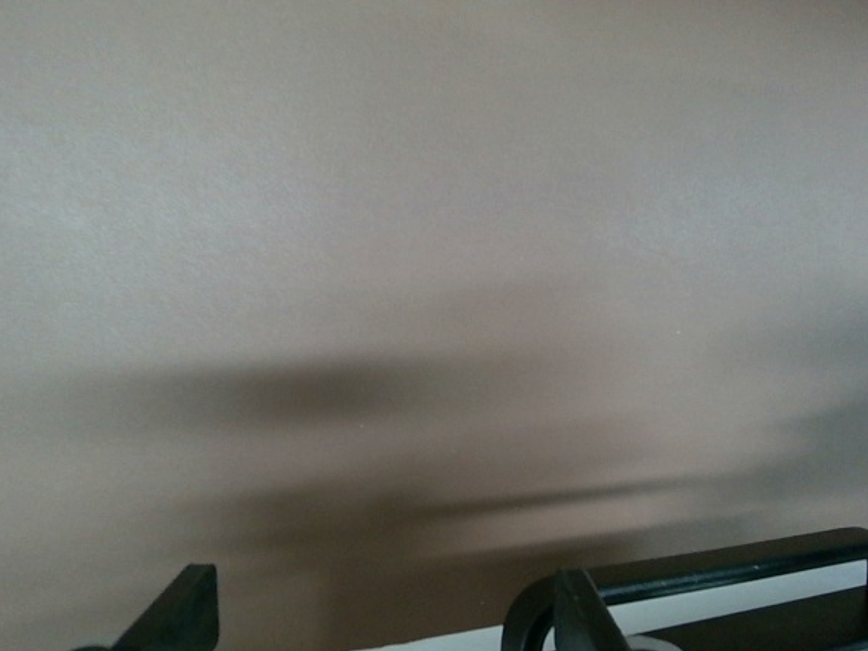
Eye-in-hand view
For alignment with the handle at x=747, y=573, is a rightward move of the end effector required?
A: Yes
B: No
A: Yes
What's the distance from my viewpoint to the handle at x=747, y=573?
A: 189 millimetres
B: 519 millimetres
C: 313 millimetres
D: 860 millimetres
A: 189 millimetres
